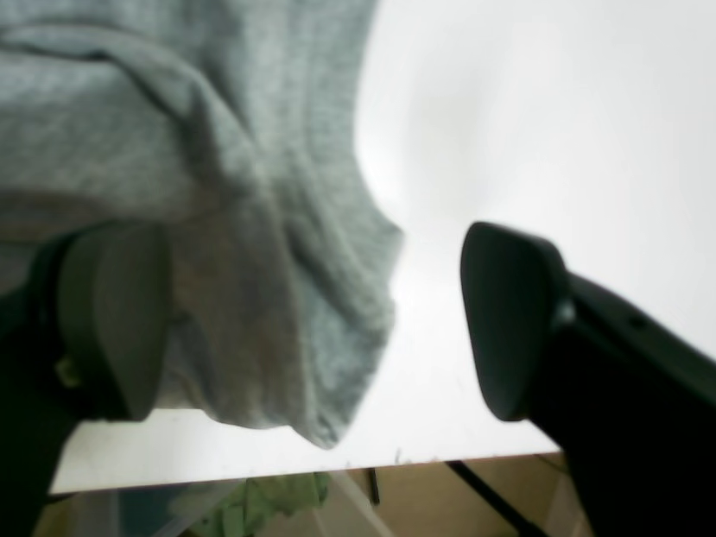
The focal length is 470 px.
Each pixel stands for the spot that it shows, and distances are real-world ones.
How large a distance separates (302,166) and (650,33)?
0.563ft

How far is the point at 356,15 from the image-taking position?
15.6 centimetres

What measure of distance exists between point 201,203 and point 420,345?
0.122 metres

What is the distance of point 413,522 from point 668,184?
37.30 inches

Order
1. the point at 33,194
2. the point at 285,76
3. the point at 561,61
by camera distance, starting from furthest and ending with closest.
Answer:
the point at 561,61 > the point at 285,76 > the point at 33,194

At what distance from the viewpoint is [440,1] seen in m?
0.171

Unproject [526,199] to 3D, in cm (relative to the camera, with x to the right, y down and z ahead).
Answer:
(7.1, -3.0, 21.1)

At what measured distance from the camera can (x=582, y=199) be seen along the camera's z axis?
8.89 inches

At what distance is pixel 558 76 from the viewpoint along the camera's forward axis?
0.202 meters

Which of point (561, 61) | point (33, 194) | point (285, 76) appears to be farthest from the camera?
point (561, 61)

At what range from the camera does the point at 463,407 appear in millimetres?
226

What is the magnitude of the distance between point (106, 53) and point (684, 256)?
0.289 metres

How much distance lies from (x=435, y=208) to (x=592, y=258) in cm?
9.5

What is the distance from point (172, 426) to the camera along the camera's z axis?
0.541ft

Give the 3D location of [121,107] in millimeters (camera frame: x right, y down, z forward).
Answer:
(-53, -36, 102)

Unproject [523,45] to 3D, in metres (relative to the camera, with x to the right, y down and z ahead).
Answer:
(0.063, -0.086, 0.191)

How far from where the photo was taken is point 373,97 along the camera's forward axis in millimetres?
169

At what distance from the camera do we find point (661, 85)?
9.03 inches

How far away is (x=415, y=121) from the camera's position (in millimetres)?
179

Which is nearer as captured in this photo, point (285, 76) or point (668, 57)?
point (285, 76)

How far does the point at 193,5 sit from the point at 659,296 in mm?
265

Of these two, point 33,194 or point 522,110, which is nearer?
point 33,194

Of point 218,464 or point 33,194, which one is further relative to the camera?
point 218,464
